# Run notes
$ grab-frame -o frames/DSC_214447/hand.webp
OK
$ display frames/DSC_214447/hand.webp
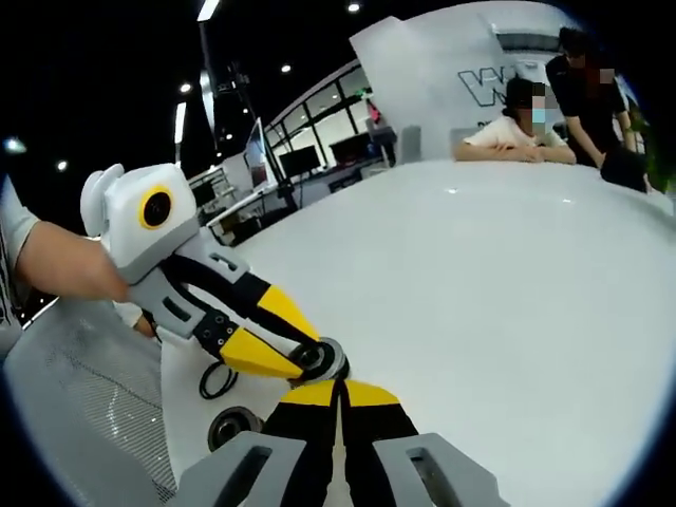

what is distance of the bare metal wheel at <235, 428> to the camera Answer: ~0.096 metres
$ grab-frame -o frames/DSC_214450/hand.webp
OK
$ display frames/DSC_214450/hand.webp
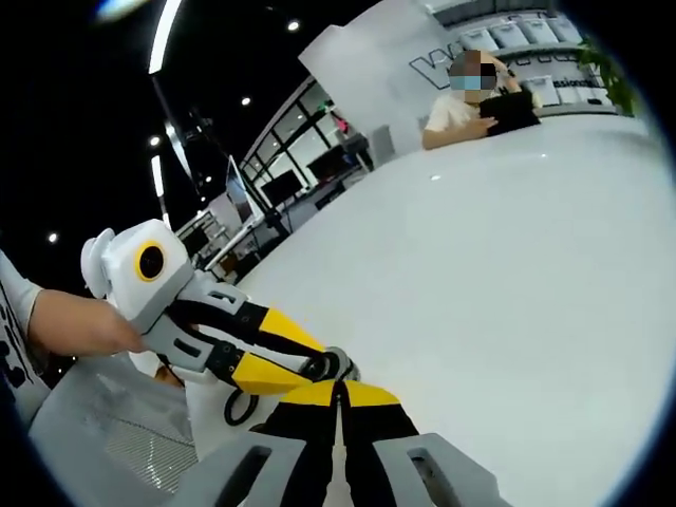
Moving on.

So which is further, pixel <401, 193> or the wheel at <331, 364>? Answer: pixel <401, 193>
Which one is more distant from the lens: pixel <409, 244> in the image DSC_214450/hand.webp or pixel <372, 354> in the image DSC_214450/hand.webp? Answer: pixel <409, 244> in the image DSC_214450/hand.webp
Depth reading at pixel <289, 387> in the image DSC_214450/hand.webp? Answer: ~0.122 metres
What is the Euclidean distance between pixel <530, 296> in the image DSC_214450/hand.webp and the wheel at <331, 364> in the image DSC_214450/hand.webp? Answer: ~0.140 metres
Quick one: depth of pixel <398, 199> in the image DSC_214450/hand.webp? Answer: ~0.414 metres
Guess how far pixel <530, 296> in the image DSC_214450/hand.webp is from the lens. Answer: ~0.107 metres
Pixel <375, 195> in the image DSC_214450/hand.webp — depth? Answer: ~0.529 metres
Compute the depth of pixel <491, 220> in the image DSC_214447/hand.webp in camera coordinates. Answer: ~0.246 metres
